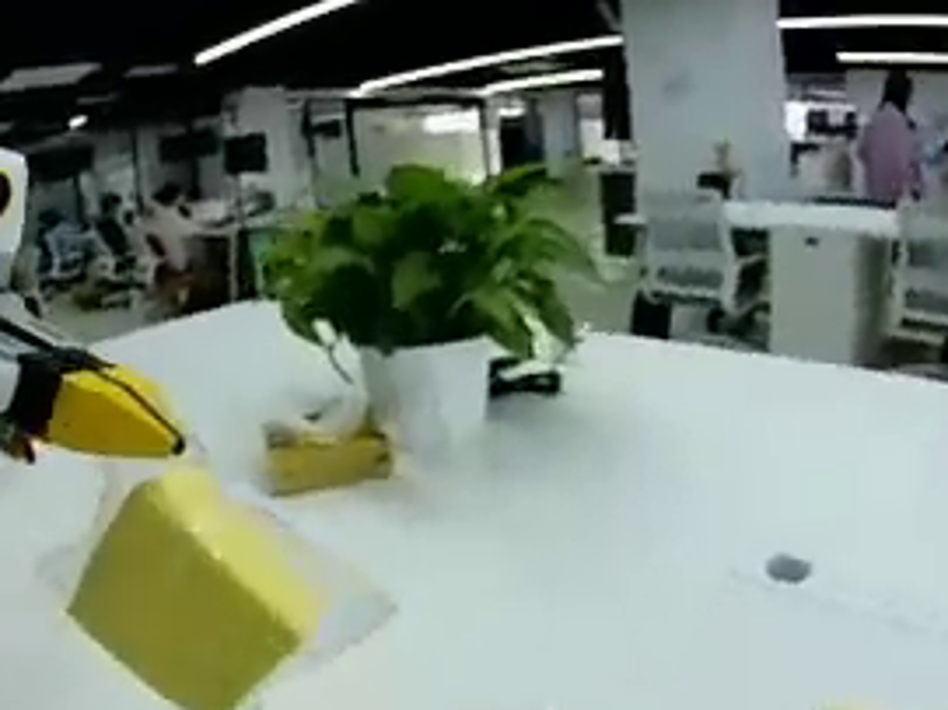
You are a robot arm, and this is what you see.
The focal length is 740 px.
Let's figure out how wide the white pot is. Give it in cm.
13.3 centimeters
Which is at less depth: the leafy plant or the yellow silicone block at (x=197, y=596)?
the yellow silicone block
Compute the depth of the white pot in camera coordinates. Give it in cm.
80.9 centimeters
